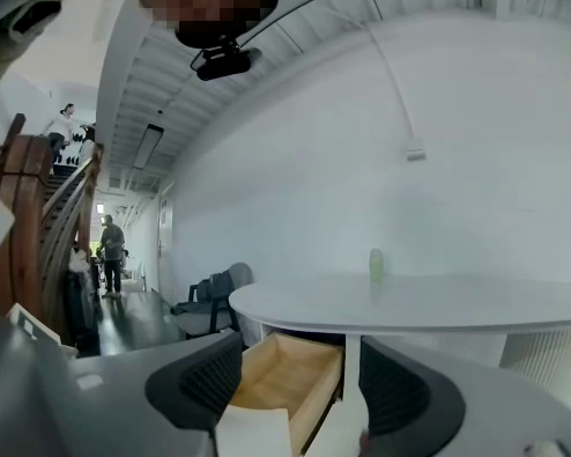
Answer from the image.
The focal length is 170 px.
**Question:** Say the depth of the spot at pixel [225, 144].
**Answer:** Depth: 1.66 m.

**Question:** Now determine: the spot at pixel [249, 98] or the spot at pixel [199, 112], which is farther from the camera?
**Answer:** It would be the spot at pixel [199, 112].

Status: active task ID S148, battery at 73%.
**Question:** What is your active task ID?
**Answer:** It's S148.

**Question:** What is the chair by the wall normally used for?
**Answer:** It is normally used for sitting on.

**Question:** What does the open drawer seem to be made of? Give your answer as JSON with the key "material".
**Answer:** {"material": "wood"}

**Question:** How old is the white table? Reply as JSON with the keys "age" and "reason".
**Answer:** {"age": null, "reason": "I can't tell the table's age from a photo."}

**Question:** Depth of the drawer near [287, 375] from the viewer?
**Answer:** It's 0.39 m away.

